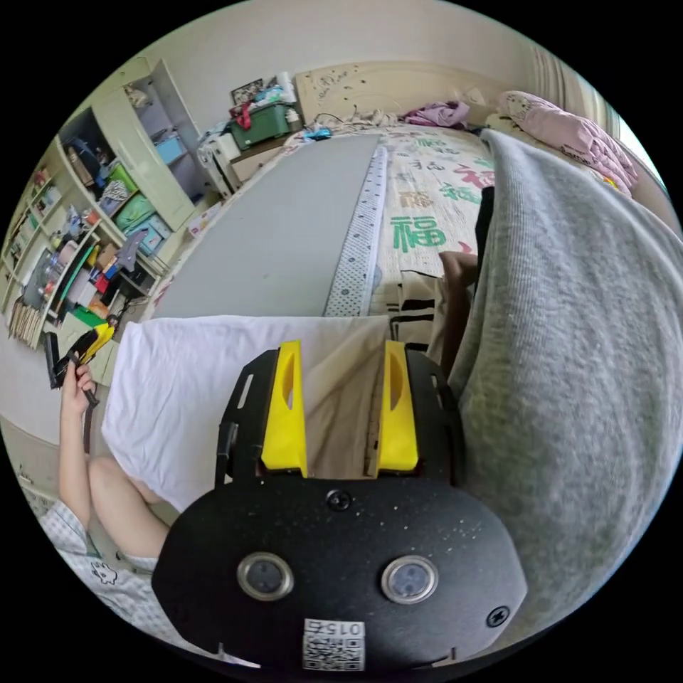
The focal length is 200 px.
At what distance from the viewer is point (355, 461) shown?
0.199 meters

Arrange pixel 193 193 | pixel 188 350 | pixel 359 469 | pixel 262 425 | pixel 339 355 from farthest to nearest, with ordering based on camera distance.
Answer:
pixel 193 193 > pixel 188 350 > pixel 339 355 > pixel 359 469 > pixel 262 425

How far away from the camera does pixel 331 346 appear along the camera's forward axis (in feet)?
0.831

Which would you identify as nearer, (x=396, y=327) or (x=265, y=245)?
(x=396, y=327)

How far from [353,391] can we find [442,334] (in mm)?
122

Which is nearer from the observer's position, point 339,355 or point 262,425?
point 262,425

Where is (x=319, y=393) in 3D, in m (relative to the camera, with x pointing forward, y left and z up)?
(0.232, 0.027, -0.052)

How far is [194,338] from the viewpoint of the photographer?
0.308m

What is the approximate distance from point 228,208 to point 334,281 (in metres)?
0.720

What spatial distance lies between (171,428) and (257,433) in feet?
1.062

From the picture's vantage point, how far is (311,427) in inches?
8.60

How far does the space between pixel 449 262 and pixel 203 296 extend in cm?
43.9

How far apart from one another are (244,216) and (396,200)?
41.9 cm

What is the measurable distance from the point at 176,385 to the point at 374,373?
0.330 meters

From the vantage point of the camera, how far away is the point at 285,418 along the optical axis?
0.241 ft

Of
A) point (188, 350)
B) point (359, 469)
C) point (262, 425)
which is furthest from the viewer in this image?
point (188, 350)

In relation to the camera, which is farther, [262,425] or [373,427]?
[373,427]

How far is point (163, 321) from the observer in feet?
1.154

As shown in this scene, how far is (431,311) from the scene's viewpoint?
0.235m

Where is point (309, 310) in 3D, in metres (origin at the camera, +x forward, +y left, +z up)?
(0.283, 0.048, 0.054)

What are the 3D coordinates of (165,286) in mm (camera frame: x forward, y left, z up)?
(421, 502, 176)

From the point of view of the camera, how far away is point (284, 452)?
0.204 ft

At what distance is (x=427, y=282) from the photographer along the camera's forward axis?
25.8cm
